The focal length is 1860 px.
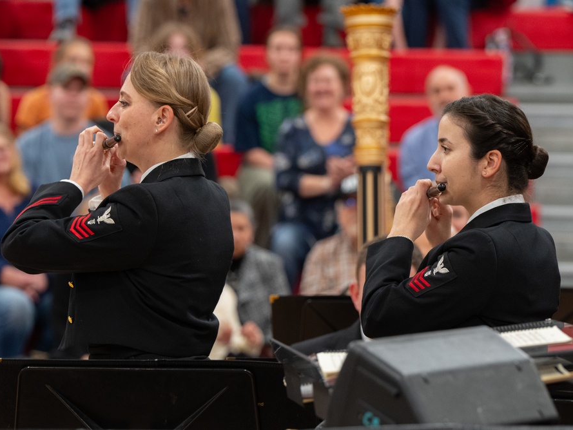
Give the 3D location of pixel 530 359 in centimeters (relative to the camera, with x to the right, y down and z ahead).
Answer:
(44, 26, 332)

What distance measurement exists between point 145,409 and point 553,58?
9.92m

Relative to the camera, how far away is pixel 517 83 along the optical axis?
13.7 meters

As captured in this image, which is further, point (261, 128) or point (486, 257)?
point (261, 128)

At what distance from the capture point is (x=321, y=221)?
10.1 m

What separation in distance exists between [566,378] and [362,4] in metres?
3.29

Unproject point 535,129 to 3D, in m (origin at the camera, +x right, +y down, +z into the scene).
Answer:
(1.69, -0.58, 12.58)

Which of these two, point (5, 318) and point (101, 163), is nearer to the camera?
point (101, 163)

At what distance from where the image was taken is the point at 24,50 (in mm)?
13351

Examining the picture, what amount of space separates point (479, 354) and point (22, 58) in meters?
10.5

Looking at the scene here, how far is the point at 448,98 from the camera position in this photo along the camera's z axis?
393 inches

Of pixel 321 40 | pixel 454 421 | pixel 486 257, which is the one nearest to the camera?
pixel 454 421

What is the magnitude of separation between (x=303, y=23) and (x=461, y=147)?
33.2 ft

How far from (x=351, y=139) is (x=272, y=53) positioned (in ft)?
4.60

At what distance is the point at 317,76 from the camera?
10.3 meters

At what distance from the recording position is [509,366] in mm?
3263

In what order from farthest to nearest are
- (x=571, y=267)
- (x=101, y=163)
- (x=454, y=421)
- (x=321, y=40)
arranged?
(x=321, y=40), (x=571, y=267), (x=101, y=163), (x=454, y=421)

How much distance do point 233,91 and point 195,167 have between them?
7621 mm

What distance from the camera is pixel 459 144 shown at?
13.4ft

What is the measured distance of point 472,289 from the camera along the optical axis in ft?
12.6

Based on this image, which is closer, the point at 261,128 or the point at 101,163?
the point at 101,163

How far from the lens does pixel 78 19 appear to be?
47.9 ft

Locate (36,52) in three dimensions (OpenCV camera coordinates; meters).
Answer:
(-1.80, -1.17, 13.34)
